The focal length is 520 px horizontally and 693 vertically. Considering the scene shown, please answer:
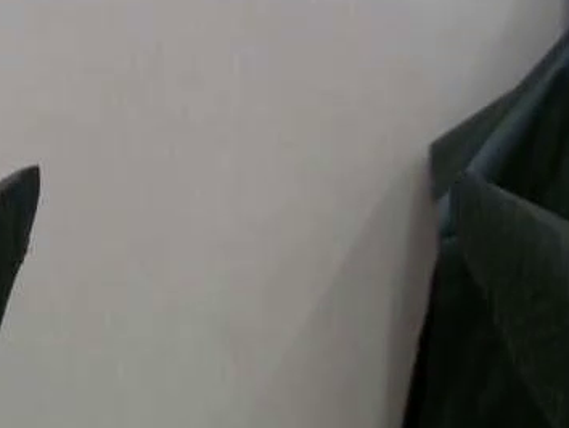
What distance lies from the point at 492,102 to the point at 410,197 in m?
0.073

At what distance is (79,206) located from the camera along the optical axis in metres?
0.369

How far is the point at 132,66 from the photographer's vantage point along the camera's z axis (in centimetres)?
35.8

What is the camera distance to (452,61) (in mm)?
394

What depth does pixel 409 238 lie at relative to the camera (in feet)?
1.356

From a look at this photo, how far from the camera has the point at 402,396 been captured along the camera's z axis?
0.438 m

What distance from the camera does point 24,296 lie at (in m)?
0.374

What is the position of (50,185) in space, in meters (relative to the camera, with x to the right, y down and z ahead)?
(-0.172, -0.015, 0.362)

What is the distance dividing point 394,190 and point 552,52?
0.122m

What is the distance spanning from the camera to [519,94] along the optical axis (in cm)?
36.9

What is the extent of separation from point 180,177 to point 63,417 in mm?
173

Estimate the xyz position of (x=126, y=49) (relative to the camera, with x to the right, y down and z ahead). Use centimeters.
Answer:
(-11.2, -8.8, 35.5)

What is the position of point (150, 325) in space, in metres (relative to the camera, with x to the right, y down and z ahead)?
(-0.104, 0.065, 0.394)

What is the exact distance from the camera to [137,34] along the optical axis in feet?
1.165

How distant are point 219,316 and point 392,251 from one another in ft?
0.448

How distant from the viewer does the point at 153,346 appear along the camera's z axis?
1.301 feet

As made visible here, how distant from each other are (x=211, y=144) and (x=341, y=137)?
9.5 cm

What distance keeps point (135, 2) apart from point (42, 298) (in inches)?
7.14
